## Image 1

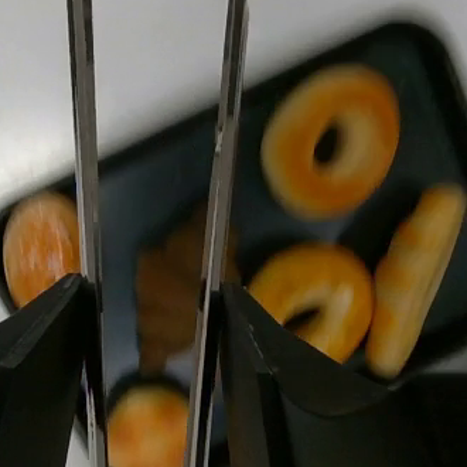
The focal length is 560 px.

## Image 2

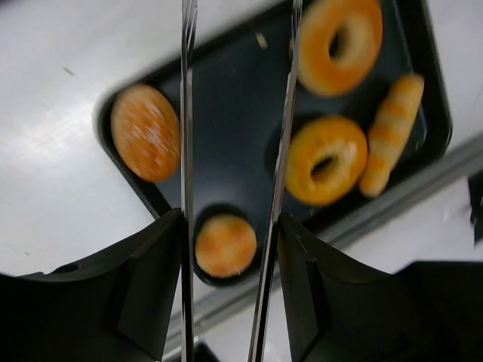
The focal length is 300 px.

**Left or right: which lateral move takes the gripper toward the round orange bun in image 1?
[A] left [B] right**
A

